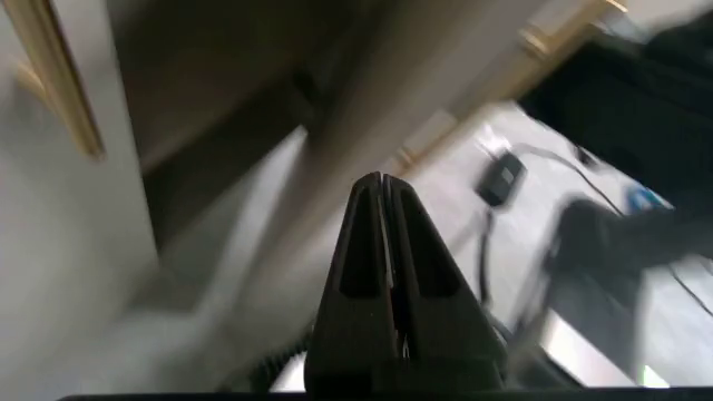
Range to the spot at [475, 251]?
36.4 in
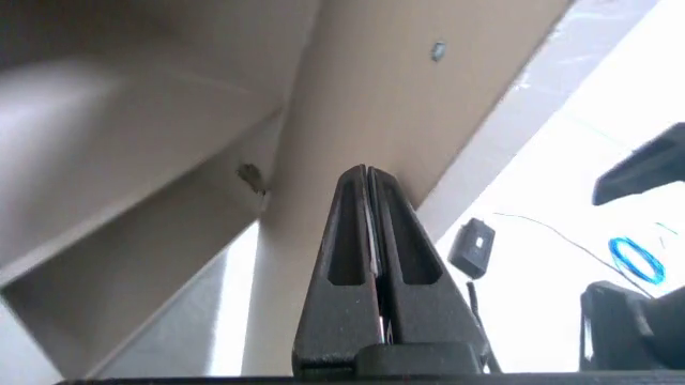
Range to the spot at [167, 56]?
20.1 in
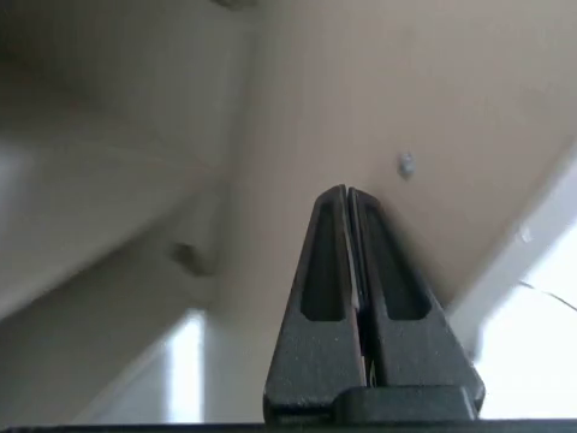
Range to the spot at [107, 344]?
23.9 in
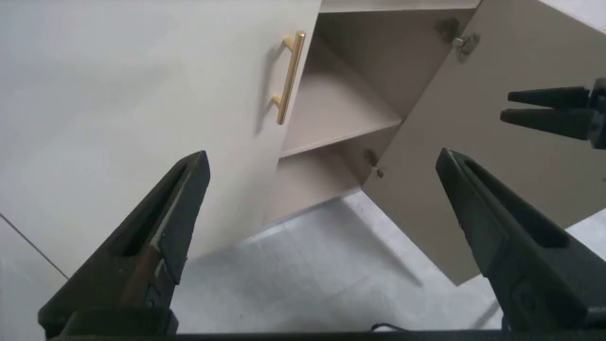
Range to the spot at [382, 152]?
35.4 in
